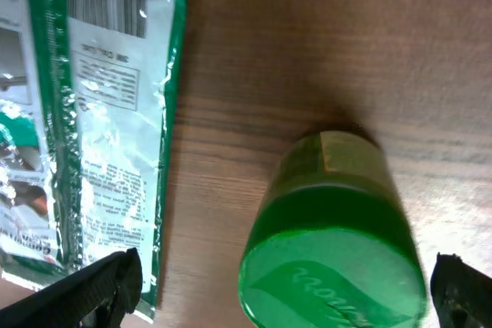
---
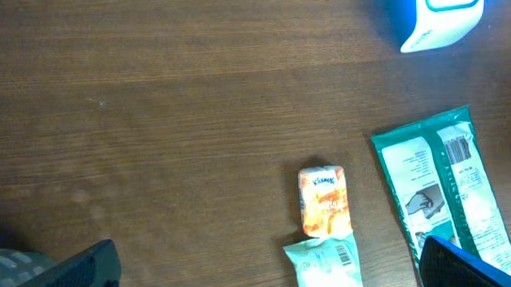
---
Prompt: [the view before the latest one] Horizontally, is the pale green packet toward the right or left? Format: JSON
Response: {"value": "left"}

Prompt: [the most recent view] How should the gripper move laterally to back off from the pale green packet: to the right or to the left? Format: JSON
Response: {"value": "left"}

